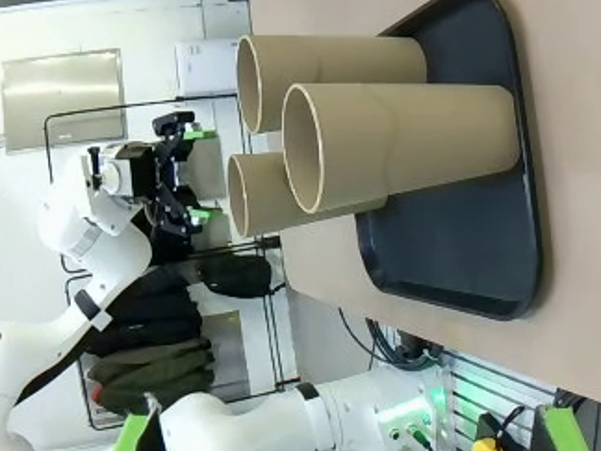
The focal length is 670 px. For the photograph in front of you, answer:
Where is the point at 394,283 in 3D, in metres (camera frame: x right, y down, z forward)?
(0.100, 0.062, 0.718)

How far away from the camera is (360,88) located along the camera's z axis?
434 mm

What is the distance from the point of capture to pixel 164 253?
399.2 centimetres

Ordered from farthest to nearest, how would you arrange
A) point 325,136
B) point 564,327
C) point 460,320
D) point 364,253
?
point 364,253 → point 460,320 → point 564,327 → point 325,136

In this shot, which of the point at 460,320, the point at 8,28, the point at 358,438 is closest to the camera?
the point at 460,320

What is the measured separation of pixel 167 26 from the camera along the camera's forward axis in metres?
4.195

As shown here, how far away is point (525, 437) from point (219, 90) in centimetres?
376.9

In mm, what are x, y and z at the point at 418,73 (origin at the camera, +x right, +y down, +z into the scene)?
(104, -135, 583)

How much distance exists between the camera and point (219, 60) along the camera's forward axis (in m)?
4.280

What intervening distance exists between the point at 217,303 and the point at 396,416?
3374 mm

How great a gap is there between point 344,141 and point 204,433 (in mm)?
615

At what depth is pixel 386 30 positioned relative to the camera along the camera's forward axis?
0.622 m

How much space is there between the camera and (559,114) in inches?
16.69

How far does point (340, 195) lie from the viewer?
16.81 inches

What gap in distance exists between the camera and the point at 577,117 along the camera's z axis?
407 millimetres

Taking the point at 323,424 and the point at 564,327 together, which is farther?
the point at 323,424

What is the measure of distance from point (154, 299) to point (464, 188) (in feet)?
11.733

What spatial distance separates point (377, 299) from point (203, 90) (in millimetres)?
3666

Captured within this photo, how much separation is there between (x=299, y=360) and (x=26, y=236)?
6.257 ft

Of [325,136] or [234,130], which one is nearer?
[325,136]

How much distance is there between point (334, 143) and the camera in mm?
409

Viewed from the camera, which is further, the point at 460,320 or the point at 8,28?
the point at 8,28

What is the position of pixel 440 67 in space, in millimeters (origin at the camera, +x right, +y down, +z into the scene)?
(120, -136, 563)
